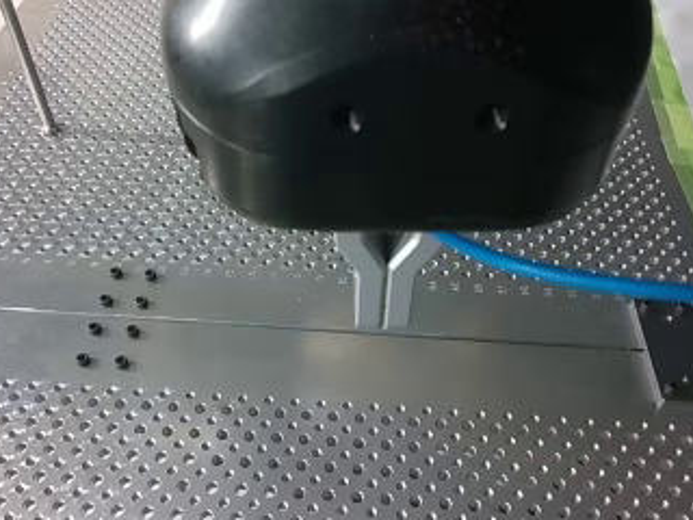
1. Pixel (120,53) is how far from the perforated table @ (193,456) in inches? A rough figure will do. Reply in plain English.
21 in
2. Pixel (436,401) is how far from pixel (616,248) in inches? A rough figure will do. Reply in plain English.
10 in
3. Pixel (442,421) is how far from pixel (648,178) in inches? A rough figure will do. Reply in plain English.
14 in
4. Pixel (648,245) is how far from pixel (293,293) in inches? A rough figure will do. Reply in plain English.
13 in
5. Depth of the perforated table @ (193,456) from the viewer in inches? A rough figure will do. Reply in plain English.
Somewhere near 18 in.
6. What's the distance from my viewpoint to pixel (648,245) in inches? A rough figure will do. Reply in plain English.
About 24 in from the camera.
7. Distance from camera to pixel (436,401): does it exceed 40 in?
no
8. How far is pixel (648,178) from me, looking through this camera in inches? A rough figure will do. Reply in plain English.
Approximately 27 in.
